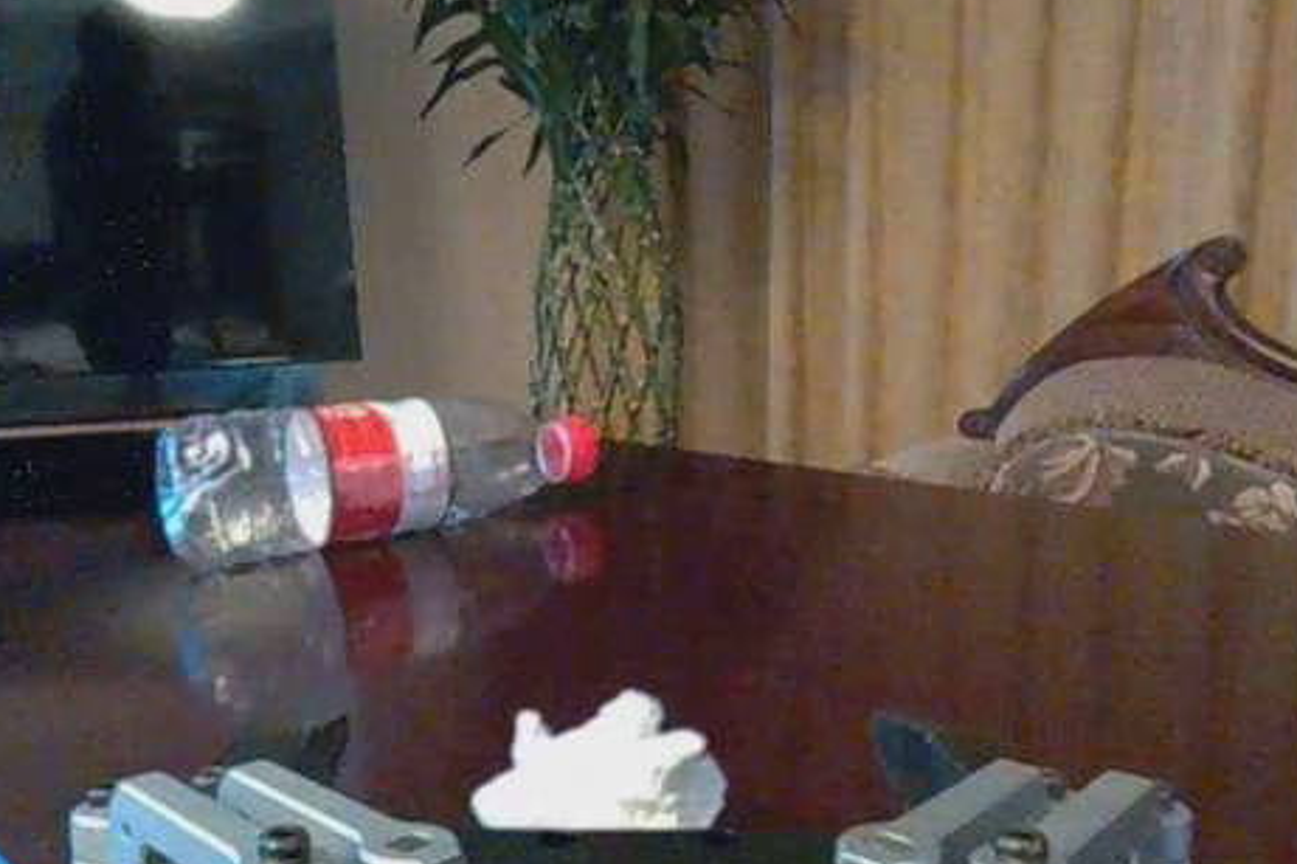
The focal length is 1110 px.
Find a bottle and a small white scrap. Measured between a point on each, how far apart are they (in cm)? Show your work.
Bottle: at (263, 485), depth ≈ 46.7 cm
Small white scrap: at (617, 769), depth ≈ 20.8 cm
Offset in the image plane ≈ 14.6 cm
Depth offset = 46.7 - 20.8 = 25.9 cm
Distance = sqrt(offset in the image plane^2 + depth offset^2) = sqrt(14.6^2 + 25.9^2) = 29.7 cm
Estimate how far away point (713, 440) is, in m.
2.748
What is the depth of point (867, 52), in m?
2.319
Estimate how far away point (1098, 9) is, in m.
1.998
